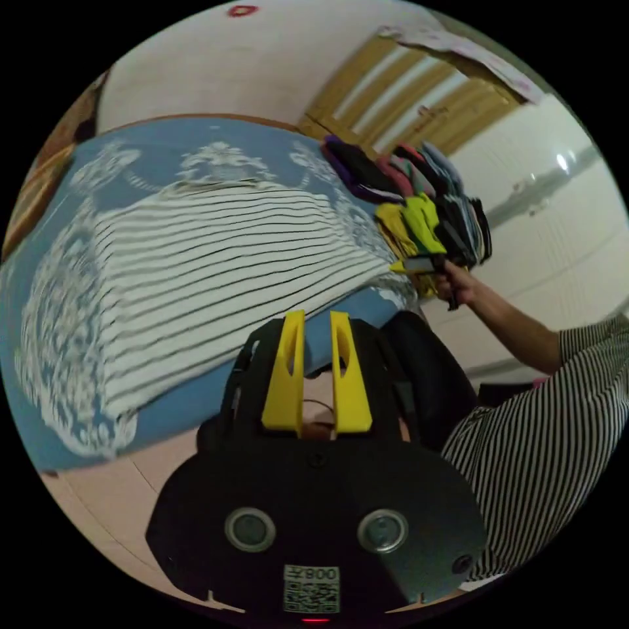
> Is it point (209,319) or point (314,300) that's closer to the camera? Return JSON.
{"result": "point (209,319)"}
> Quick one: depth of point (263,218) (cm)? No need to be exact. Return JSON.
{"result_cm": 43}
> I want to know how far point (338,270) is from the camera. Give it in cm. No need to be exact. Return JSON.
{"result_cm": 49}
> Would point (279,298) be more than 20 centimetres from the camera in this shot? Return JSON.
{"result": true}
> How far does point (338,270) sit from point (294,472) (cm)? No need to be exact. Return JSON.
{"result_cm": 48}
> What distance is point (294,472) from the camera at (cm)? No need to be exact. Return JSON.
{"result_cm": 4}
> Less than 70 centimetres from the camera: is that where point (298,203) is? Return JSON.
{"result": true}
